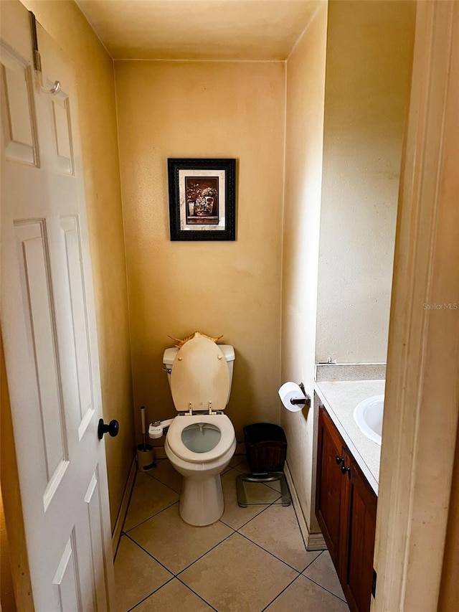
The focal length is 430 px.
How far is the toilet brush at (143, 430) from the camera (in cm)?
275.8
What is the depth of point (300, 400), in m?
2.111
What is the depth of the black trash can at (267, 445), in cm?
266.2
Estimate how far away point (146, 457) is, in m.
2.771
